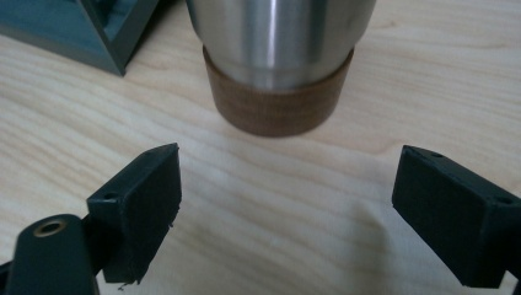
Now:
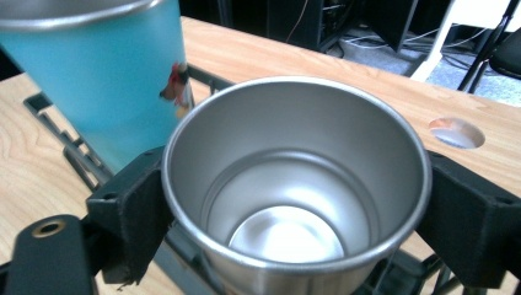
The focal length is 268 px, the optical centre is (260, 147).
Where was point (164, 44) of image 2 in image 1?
out of view
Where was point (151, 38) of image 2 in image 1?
out of view
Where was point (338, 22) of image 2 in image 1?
out of view
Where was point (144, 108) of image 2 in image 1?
out of view
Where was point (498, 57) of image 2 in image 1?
out of view
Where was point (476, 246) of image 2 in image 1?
on the gripper
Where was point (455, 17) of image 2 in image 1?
out of view
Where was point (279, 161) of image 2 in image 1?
out of view
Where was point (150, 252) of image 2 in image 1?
on the gripper
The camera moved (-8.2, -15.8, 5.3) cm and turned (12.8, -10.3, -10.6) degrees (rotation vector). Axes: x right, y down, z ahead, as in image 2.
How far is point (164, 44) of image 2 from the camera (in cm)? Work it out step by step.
Same point in image 1: out of view, so can't triangulate
Depth by eye ≈ 12.1 cm
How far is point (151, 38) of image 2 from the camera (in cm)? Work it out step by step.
Same point in image 1: out of view, so can't triangulate
Depth by eye ≈ 11.3 cm
